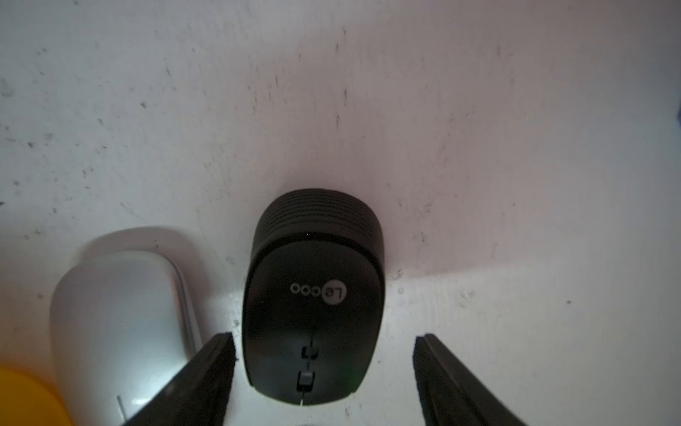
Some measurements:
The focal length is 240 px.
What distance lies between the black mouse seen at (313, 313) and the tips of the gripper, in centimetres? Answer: 1.7
